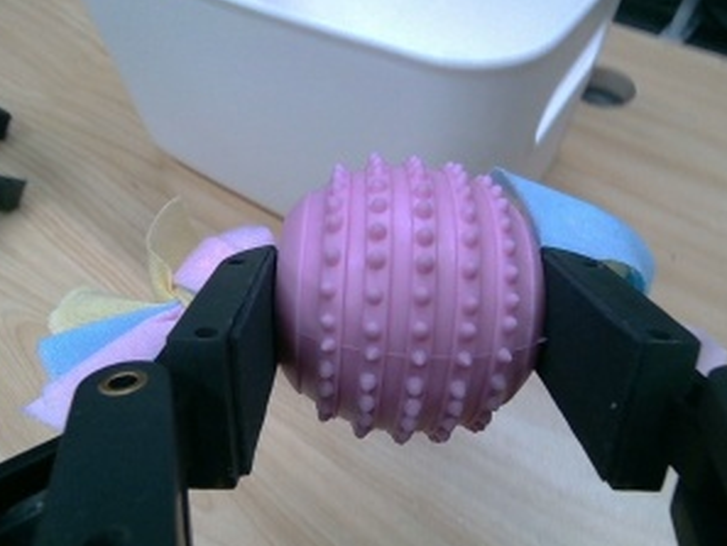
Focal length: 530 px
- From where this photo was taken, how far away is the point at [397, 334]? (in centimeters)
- It's roughly 8.9 cm from the lens.
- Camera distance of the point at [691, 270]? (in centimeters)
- About 29.7 cm.
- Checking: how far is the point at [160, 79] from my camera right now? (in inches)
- It's 10.8 in away.
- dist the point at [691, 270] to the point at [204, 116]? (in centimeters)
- Estimated: 28.0 cm.
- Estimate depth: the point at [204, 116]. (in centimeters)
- Depth: 27.6 cm.
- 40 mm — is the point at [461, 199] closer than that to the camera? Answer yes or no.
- No
